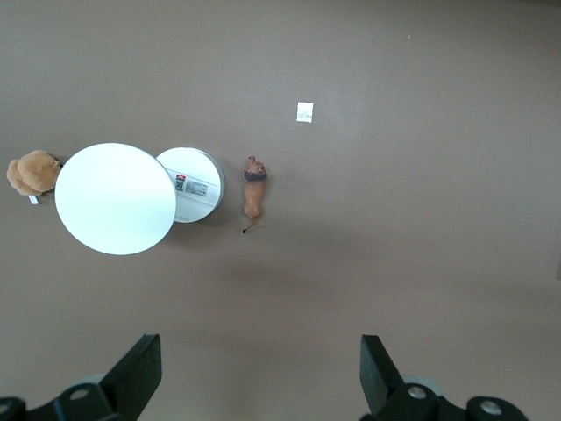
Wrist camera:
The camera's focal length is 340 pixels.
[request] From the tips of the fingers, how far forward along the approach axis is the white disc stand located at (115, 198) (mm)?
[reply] Roughly 183 mm.
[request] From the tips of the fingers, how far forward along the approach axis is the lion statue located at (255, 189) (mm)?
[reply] Roughly 348 mm.
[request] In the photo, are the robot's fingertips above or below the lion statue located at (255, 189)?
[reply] The robot's fingertips appear below the lion statue located at (255, 189) in the photo.
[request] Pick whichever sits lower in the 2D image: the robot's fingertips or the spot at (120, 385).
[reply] The spot at (120, 385) is lower in the 2D image.
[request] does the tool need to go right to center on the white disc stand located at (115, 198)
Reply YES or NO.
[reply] NO.
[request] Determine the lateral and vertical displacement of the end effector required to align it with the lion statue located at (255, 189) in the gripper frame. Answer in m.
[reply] Aligning the claw with the lion statue located at (255, 189) in the end effector's frame takes 0.032 m left and 0.068 m up.
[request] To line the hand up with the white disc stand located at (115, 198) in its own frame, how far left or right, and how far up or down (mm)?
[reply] Move the gripper 160 mm left and 62 mm up.
